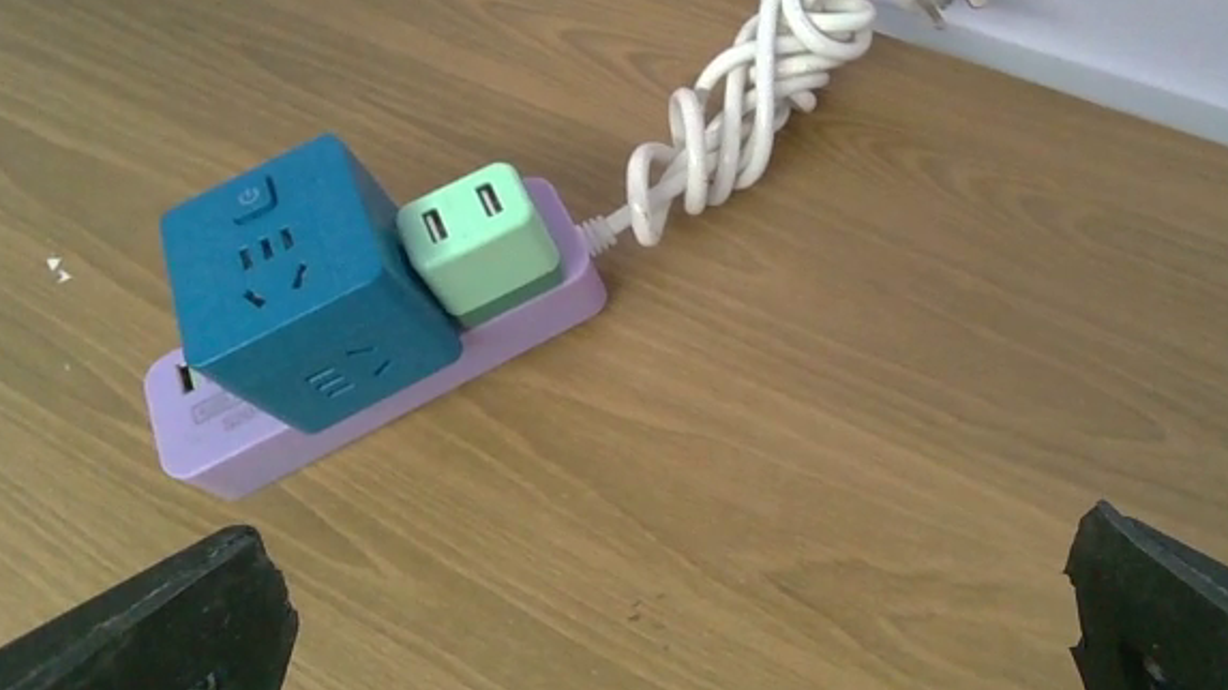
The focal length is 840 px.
the purple power strip at <217, 444> camera depth:
11 inches.
the mint-green USB plug at <474, 236> distance from the purple power strip at <217, 444>:
5 inches.
the mint-green USB plug at <474, 236> depth (from camera):
10 inches.
